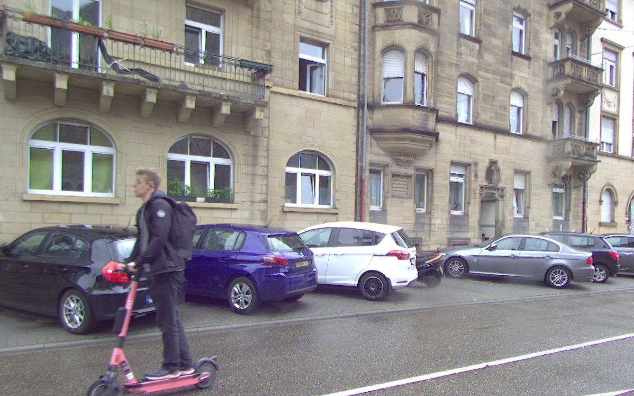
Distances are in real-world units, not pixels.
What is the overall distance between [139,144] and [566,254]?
12.1 m

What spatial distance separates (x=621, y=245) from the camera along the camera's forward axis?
16.5 m

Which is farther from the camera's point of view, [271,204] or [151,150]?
[271,204]

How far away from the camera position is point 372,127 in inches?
679

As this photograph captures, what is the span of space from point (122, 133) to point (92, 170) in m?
1.27

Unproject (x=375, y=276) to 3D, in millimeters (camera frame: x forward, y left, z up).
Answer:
(9687, -1217, -1582)

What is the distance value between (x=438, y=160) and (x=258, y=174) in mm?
8293

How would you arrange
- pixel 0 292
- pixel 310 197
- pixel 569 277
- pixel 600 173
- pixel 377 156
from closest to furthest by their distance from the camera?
pixel 0 292 → pixel 569 277 → pixel 310 197 → pixel 377 156 → pixel 600 173

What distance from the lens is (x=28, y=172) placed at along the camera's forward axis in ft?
38.4

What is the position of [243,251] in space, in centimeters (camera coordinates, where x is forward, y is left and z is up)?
(796, 126, -89)

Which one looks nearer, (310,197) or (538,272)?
(538,272)

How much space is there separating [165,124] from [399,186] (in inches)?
365

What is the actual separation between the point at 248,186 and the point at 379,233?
5688mm

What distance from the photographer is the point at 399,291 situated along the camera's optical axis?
10628mm

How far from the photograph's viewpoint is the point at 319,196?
16875mm

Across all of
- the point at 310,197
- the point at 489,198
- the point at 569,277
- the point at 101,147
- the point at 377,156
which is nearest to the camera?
the point at 101,147

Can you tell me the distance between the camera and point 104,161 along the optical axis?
499 inches

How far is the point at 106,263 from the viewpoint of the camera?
6.20 meters

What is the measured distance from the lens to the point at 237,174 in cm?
1416

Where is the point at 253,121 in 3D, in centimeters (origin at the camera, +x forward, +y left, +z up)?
(1412, 190, 220)

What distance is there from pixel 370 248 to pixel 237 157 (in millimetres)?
6058

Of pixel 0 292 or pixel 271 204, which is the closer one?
pixel 0 292

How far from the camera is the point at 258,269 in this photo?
25.6 ft
